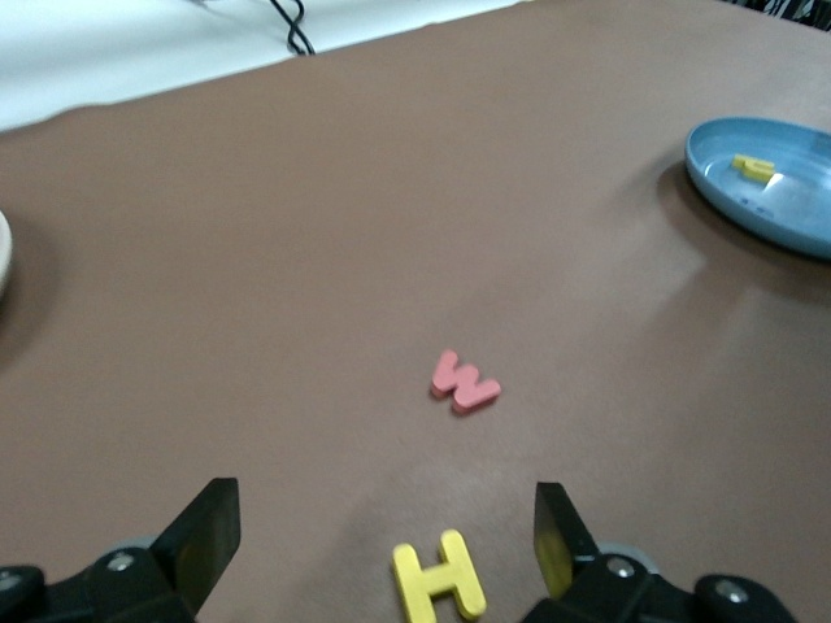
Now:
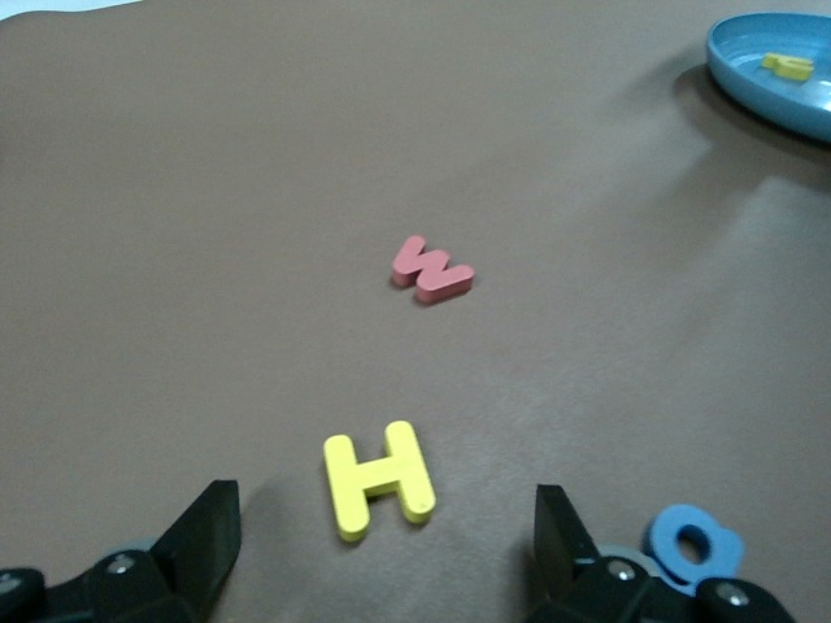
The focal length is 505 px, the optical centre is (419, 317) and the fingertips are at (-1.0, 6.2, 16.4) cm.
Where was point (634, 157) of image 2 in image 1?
[628, 264]
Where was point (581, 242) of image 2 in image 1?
[590, 353]
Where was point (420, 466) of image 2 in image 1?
[471, 571]
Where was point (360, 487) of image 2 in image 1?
[425, 591]
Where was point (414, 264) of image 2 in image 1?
[450, 378]
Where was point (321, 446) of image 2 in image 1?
[390, 554]
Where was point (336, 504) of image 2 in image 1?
[408, 606]
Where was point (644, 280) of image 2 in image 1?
[646, 392]
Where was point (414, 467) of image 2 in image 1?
[467, 573]
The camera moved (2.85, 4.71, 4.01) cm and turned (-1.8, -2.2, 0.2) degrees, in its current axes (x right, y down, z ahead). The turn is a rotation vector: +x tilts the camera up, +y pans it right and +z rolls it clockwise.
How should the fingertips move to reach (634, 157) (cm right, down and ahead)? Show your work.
In image 1: (628, 264)
Lens distortion: small
With the camera's turn undone = (628, 264) rotated by (1.8, 2.2, -0.2) degrees = (652, 246)
Disparity in y = 246 − 157 = 89 px
Pixels from centre = 246 − 317 = -71 px
Depth = (focal length × move down − pixels from centre × move ahead) / disparity = (505 × 4.71 − (-71) × 4.01) / 89 = (2378.55 − (-284.71)) / 89 = 2663.26 / 89 = 29.9 cm
Right of the camera = (x − centre x) × depth / focal length = (634 − 419) × 29.9 / 505 = 12.7 cm
Down from the camera = (y − centre y) × depth / focal length = (157 − 317) × 29.9 / 505 = -9.5 cm
From the fingertips = (right, down, depth) − fingertips = (12.7, -9.5, 29.9) − (-1.0, 6.2, 16.4) = (13.7, -15.7, 13.5) cm
Between the fingers? no
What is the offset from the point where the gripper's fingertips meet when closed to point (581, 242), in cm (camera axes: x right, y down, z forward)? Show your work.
In image 1: (590, 353)
Lens distortion: small
With the camera's turn undone = (590, 353) rotated by (1.8, 2.2, -0.2) degrees = (612, 337)
Disparity in y = 337 − 242 = 95 px
Pixels from centre = 337 − 317 = 20 px
Depth = (focal length × move down − pixels from centre × move ahead) / disparity = (505 × 4.71 − 20 × 4.01) / 95 = (2378.55 − 80.2) / 95 = 2298.35 / 95 = 24.2 cm
Right of the camera = (x − centre x) × depth / focal length = (581 − 419) × 24.2 / 505 = 7.8 cm
Down from the camera = (y − centre y) × depth / focal length = (242 − 317) × 24.2 / 505 = -3.6 cm
From the fingertips = (right, down, depth) − fingertips = (7.8, -3.6, 24.2) − (-1.0, 6.2, 16.4) = (8.8, -9.8, 7.8) cm
Between the fingers? no
